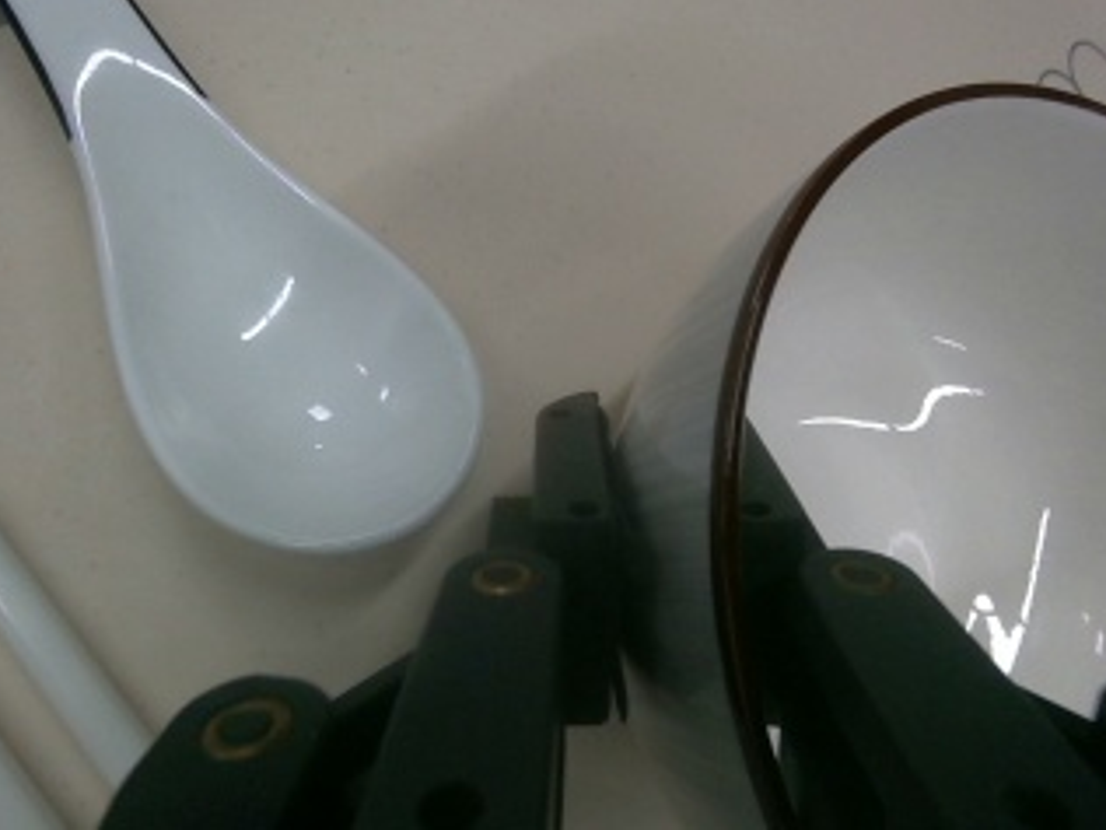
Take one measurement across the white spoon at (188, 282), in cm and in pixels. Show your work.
Actual size ~ 3.7 cm
Opposite edges: (116, 355), (292, 179)
Size in pixels = sqrt((292 - 116)**2 + (355 - 179)**2) = 249 px
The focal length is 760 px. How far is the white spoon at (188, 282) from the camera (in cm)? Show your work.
Distance = focal length * actual size / size in pixels = 760 * 3.7 / 249 = 11.3 cm
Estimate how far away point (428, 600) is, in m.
0.118
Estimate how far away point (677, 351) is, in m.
0.091
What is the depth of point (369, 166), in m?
0.126
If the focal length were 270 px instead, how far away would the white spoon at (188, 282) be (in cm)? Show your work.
Distance = focal length * actual size / size in pixels = 270 * 3.7 / 249 = 4.0 cm
